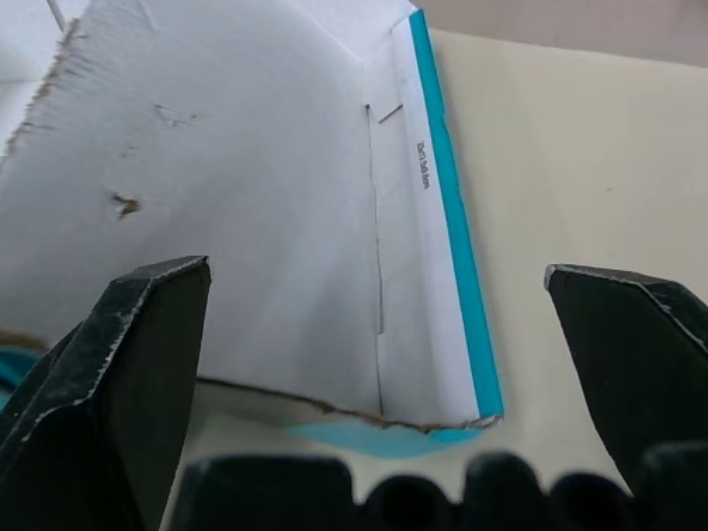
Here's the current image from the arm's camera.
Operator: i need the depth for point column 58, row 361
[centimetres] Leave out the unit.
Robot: 6.2
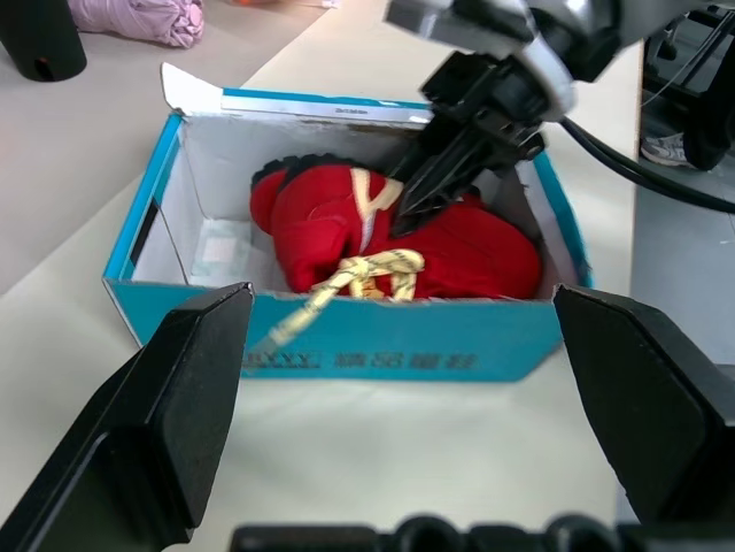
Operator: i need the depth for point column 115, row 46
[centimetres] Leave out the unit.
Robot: 41.5
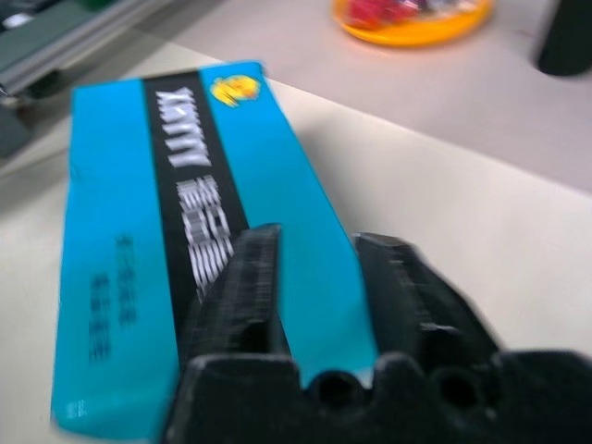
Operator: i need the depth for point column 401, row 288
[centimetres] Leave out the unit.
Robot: 7.1
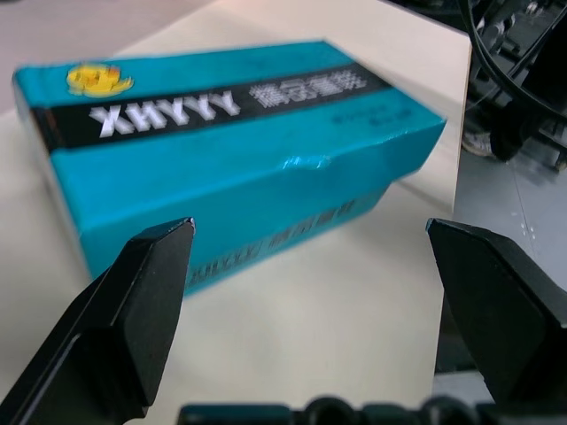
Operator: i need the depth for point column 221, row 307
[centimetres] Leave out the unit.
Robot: 18.9
